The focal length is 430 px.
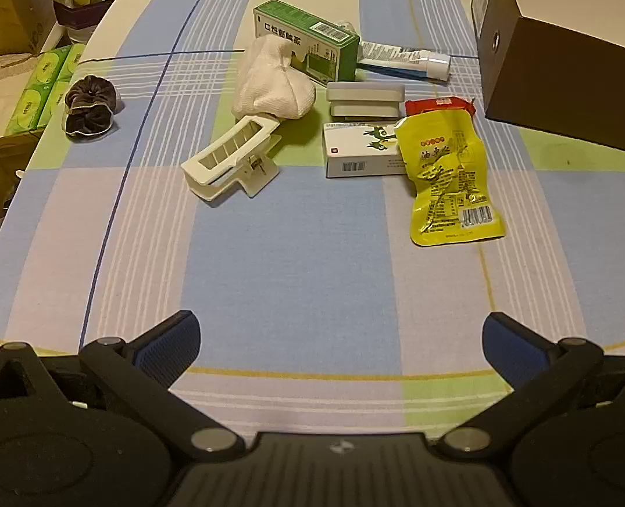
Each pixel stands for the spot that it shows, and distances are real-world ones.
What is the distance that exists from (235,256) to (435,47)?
13.39 inches

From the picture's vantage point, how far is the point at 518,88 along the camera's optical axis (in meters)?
0.35

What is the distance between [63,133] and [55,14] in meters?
0.94

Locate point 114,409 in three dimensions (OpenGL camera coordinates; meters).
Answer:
(-0.040, -0.032, -0.076)

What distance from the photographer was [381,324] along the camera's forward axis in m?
0.29

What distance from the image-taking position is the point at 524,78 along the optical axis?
1.104 feet

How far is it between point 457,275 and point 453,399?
0.09m

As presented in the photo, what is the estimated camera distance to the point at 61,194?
0.34 metres

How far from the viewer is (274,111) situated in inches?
13.32

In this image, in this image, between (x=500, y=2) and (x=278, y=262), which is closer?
(x=278, y=262)

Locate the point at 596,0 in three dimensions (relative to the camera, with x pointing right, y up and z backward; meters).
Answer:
(0.390, 0.343, -0.427)

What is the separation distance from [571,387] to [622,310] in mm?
293

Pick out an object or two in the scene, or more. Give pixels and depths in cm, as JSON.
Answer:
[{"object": "green box", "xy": [307, 41], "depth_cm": 37.8}, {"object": "white medicine box", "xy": [363, 151], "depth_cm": 33.1}, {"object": "toothpaste tube", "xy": [403, 58], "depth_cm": 41.0}, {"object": "open brown box", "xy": [614, 72], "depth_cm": 29.7}, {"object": "white clip", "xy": [232, 157], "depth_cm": 32.3}, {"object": "dark scrunchie", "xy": [89, 110], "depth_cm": 35.6}]

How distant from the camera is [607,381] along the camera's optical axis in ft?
0.25

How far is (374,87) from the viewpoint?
331 millimetres

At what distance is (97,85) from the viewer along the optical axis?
0.37 metres

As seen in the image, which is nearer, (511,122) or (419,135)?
(419,135)

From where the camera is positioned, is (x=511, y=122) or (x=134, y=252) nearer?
(x=134, y=252)
